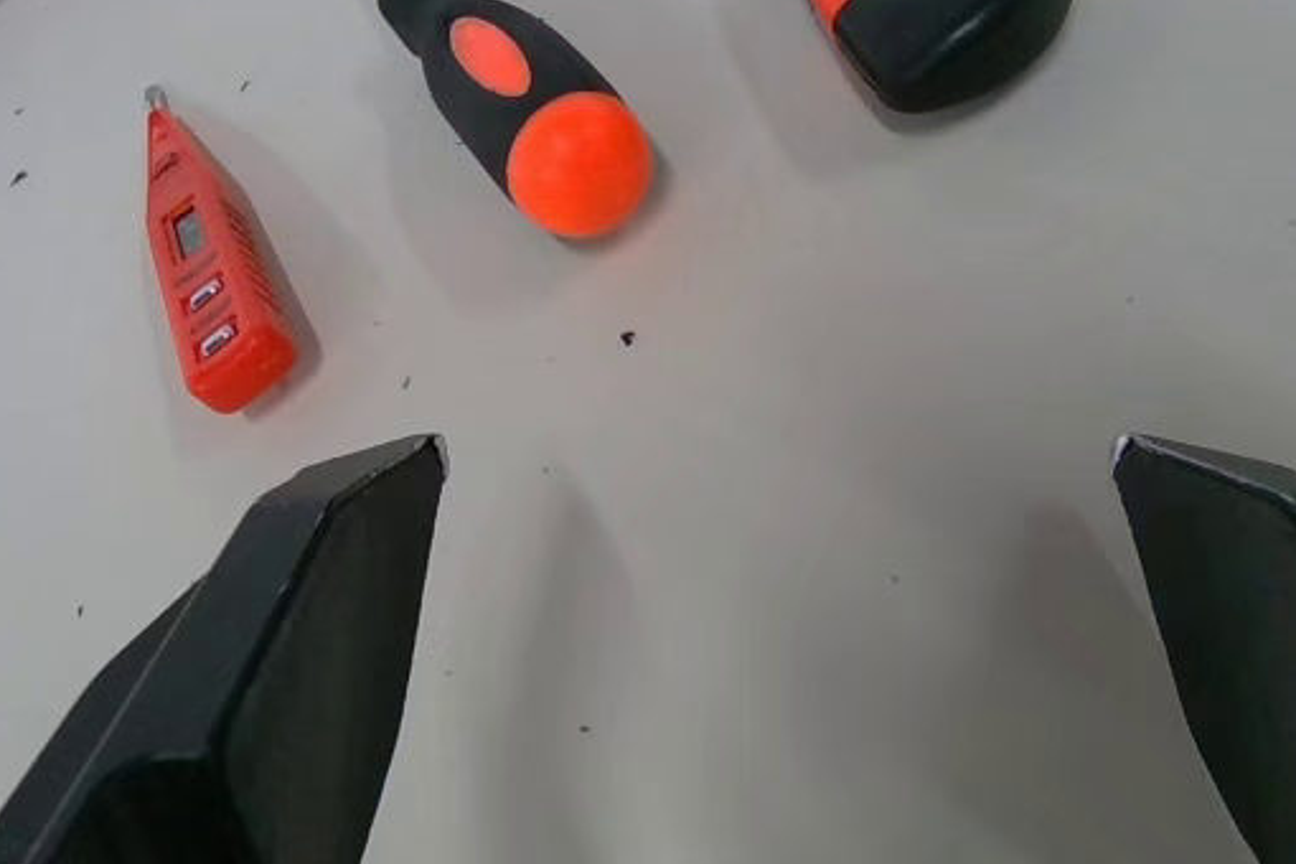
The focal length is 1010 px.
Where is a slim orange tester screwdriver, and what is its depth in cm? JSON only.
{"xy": [227, 321], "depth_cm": 16.4}
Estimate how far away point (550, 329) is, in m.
0.151
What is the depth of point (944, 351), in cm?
12.4
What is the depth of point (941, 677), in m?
0.105
